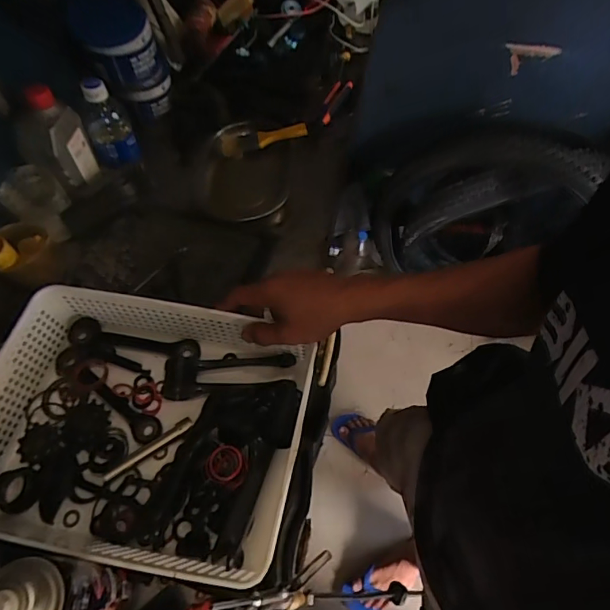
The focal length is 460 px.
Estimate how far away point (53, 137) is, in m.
0.61
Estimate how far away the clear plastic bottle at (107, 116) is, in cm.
67.1
